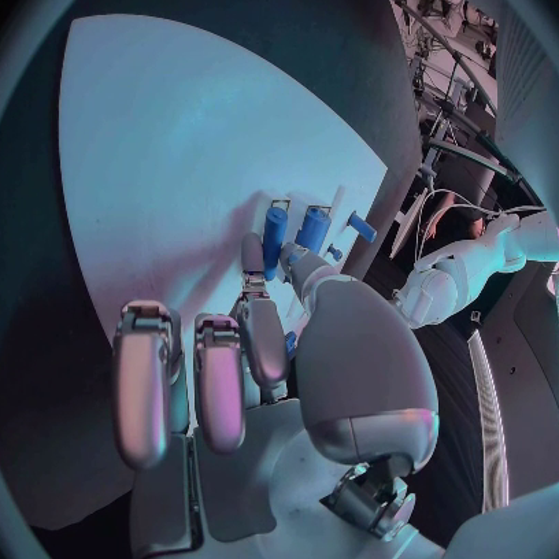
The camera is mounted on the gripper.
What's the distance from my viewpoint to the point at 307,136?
12.6 cm
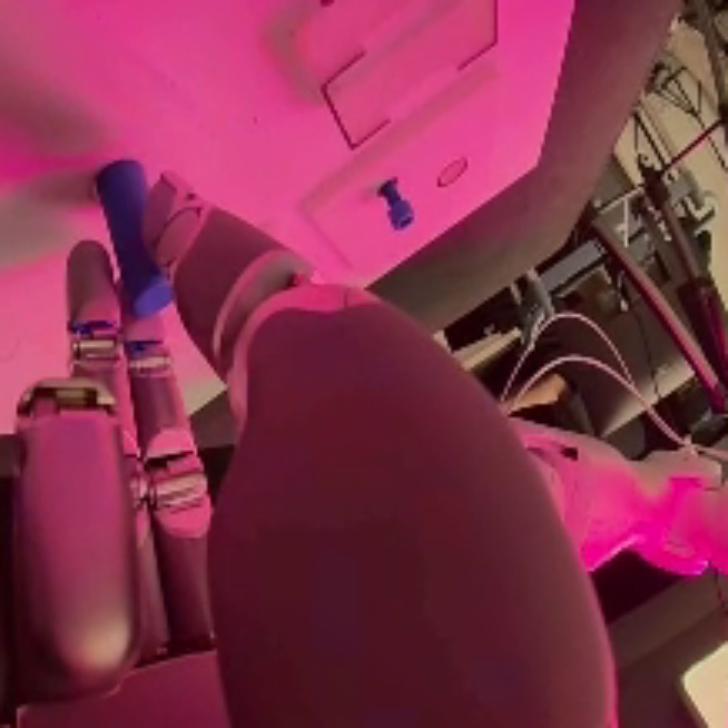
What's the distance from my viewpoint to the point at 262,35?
12.5 cm
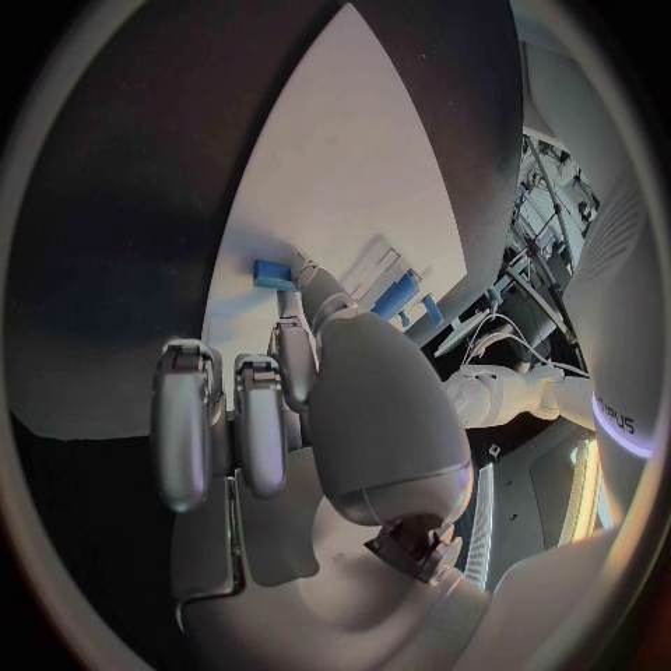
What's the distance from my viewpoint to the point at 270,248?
11.0 cm
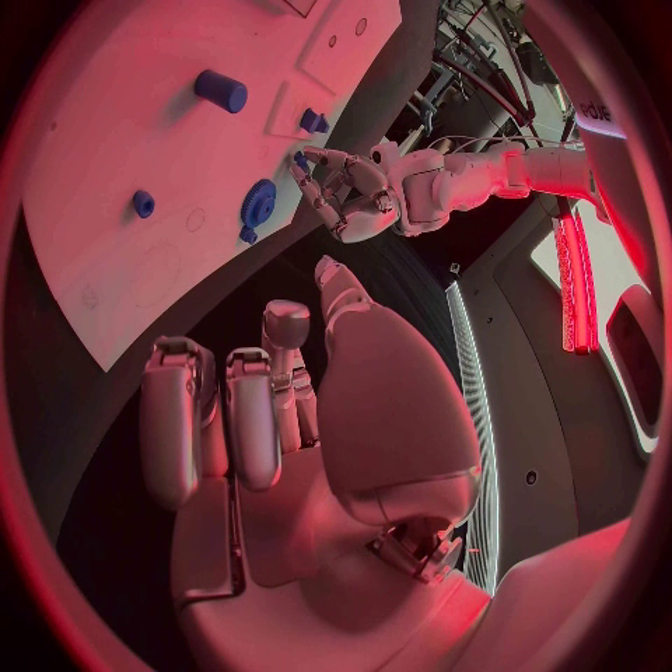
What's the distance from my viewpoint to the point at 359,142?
40.5 cm
